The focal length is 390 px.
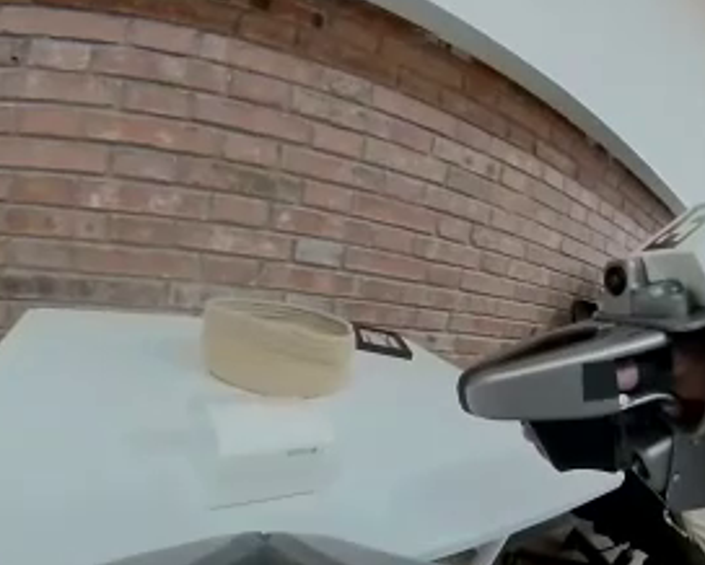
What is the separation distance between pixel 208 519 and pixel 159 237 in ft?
1.842

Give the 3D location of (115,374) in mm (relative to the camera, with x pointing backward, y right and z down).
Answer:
(-414, -290, 109)

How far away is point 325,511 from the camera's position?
286mm

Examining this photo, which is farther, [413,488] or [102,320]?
[102,320]

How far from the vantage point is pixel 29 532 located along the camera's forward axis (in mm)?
168

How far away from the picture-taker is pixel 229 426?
272mm

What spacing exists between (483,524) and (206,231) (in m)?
0.645

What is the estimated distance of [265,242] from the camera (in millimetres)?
776

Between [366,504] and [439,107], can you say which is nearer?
[366,504]

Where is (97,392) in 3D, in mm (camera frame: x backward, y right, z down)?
(-361, -281, 117)

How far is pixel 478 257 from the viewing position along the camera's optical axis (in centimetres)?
108.9

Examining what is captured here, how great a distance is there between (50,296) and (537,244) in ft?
4.240

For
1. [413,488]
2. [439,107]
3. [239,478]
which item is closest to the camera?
[239,478]

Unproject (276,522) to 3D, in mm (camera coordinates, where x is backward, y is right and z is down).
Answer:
(-258, -53, 182)

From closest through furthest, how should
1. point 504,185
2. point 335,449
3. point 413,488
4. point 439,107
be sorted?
point 413,488 < point 335,449 < point 439,107 < point 504,185

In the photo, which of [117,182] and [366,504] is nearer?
[366,504]

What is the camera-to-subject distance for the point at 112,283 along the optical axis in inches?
25.04

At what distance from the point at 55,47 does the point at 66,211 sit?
29.1 centimetres

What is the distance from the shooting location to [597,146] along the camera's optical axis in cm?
129.5

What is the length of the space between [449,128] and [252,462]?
914mm

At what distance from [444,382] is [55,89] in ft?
2.783

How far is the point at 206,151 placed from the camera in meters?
0.683

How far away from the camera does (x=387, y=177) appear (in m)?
0.891
